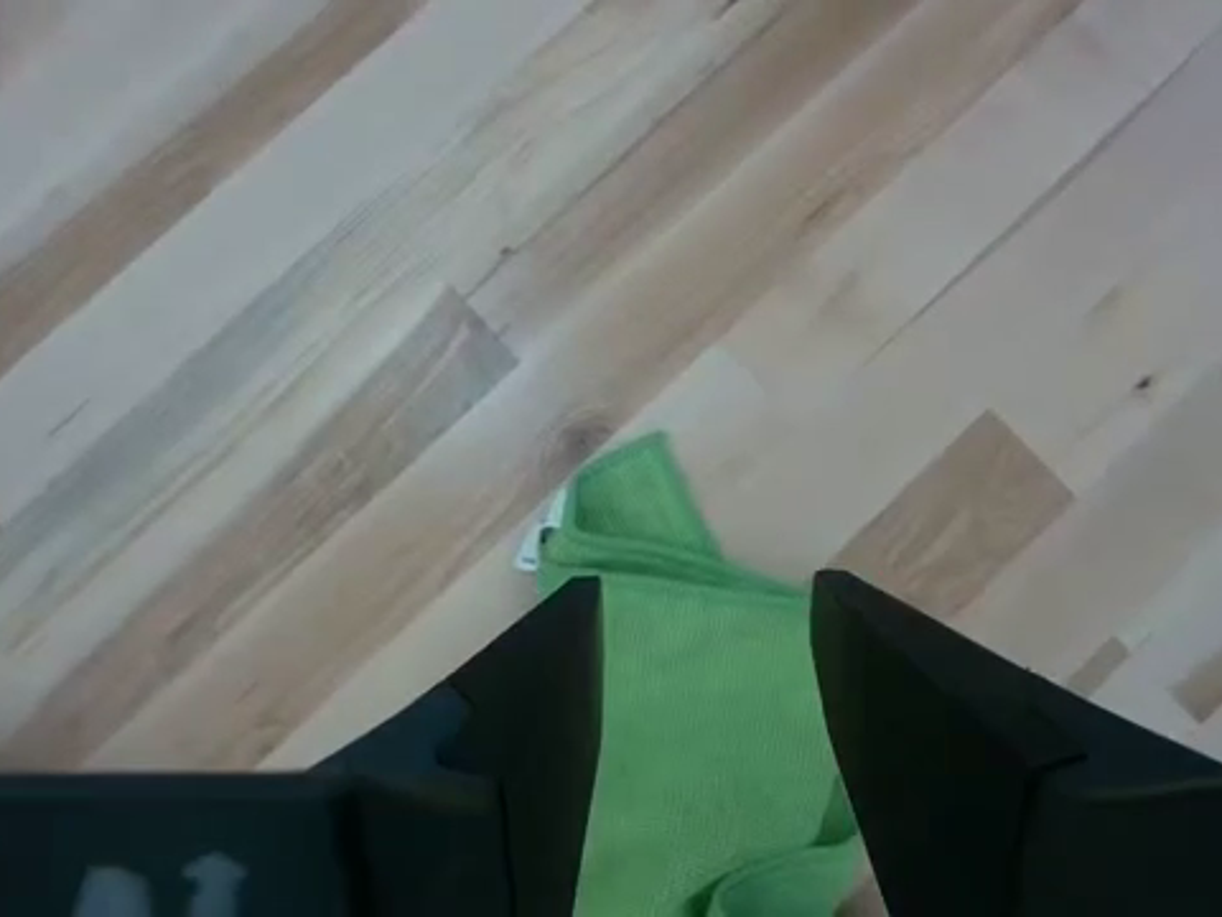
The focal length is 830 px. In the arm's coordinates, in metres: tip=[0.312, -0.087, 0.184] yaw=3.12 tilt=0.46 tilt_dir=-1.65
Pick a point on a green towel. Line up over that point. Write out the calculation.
Green towel: at (724, 829)
Where the gripper would land: (645, 577)
Offset right in the image ≈ 0.025 m
Offset up in the image ≈ -0.081 m
Image right, in the arm's axes = (cos(yaw), sin(yaw)) = (cos(3.12), sin(3.12)) = (-1.000, 0.022)
Image up, in the arm's axes = (-sin(yaw), cos(yaw)) = (-0.022, -1.000)
Move = offset right × image right + offset up × image up = 0.025 × (-1.000, 0.022) + (-0.081) × (-0.022, -1.000) = (-0.023, 0.082) m
New position = tip + move = (0.312, -0.087) + (-0.023, 0.082) = (0.289, -0.005) m
Length of the move = √((-0.023)² + 0.082²) = 0.085 m
Lined up to begin with (within 0.02 m)? 0.085 ≥ 0.02, so no
